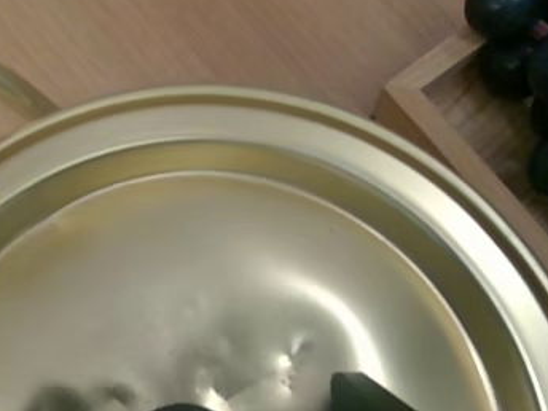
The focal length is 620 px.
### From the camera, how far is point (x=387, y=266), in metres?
Approx. 0.137 metres.

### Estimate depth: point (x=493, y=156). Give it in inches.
Approx. 8.1 inches.

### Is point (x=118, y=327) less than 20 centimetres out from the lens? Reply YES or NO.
YES.

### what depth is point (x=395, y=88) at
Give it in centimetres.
Approx. 19.7 centimetres.

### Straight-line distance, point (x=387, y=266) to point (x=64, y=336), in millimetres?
Approx. 73 millimetres.

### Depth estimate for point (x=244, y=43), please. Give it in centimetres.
Approx. 23.0 centimetres.

